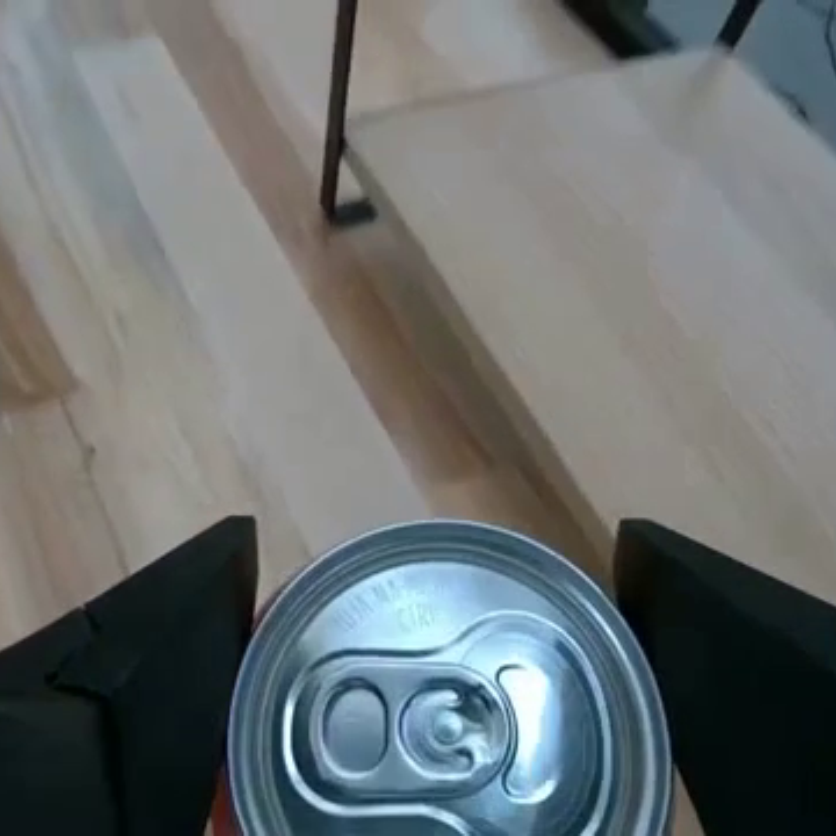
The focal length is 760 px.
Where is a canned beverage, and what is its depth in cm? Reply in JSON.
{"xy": [449, 711], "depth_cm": 8.8}
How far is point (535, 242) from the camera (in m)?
0.262
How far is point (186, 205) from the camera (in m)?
0.314
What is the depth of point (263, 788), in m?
0.083
